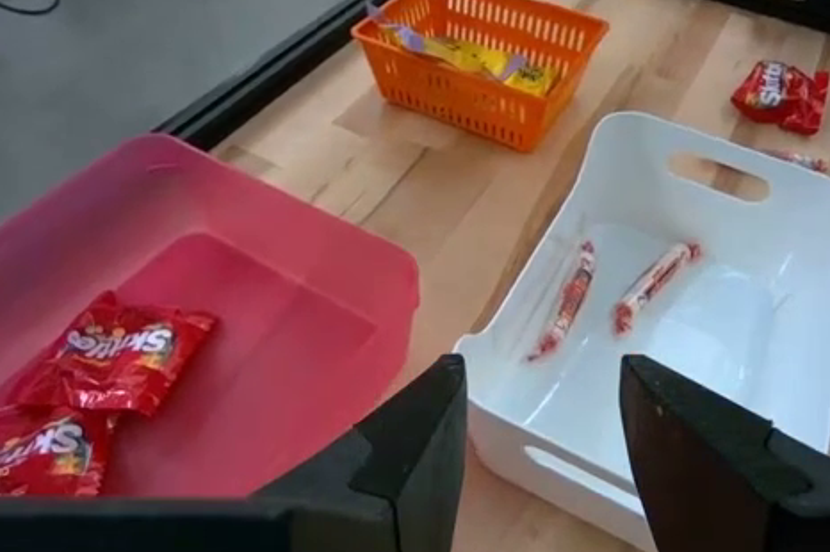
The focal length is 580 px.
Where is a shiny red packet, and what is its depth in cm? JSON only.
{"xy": [779, 97], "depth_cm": 43.7}
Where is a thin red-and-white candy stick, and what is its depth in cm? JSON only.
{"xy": [684, 253], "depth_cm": 34.5}
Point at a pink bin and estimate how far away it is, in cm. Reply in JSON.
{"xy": [161, 227], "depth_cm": 33.8}
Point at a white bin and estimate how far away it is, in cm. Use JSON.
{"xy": [743, 324], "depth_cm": 32.7}
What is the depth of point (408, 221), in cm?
36.9
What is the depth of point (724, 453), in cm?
6.8
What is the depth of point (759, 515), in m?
0.061
